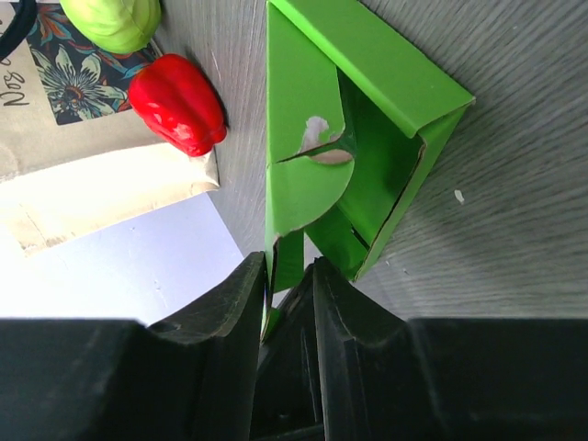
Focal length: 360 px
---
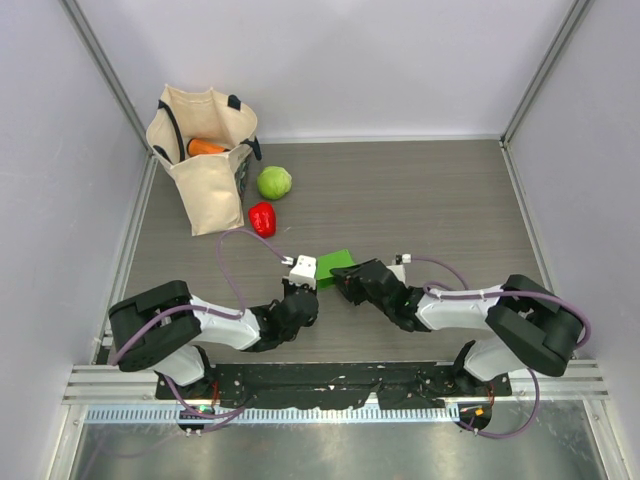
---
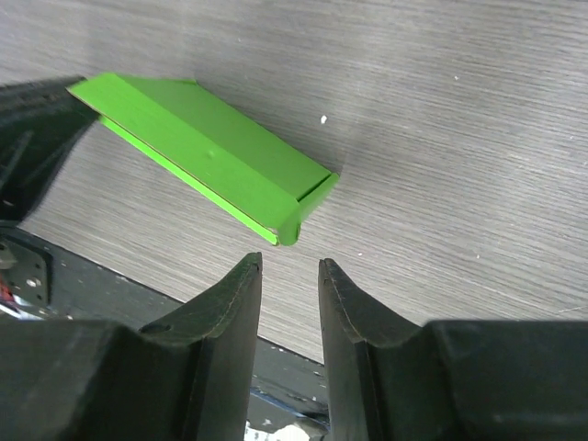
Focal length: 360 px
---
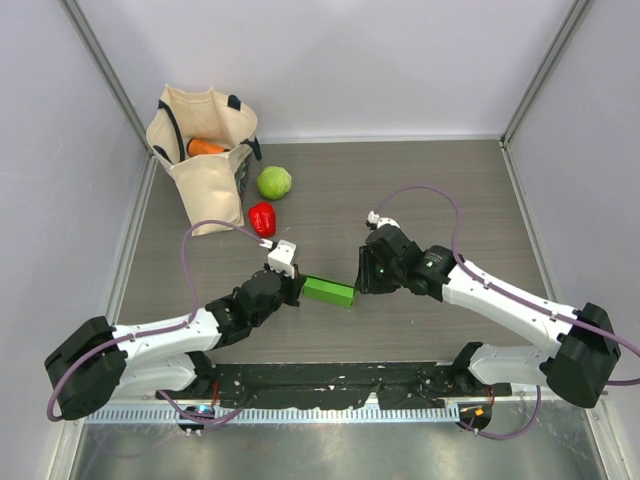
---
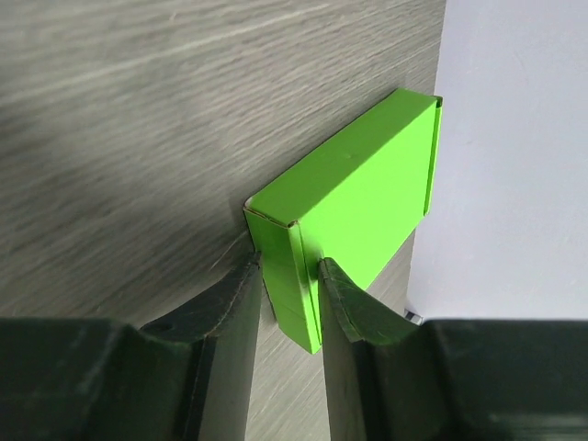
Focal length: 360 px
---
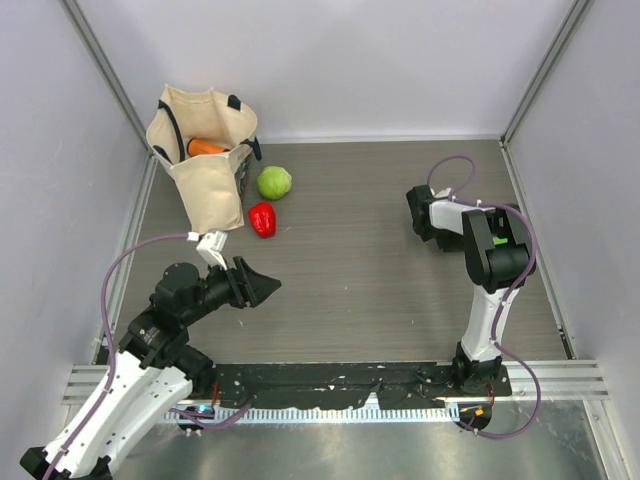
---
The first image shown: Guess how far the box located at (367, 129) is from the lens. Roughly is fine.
129 millimetres
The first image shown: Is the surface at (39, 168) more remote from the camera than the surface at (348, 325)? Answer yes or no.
yes
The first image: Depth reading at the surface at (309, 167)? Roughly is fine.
95 millimetres
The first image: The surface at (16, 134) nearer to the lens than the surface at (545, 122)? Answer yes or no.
no
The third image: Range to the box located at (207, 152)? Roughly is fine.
182 millimetres
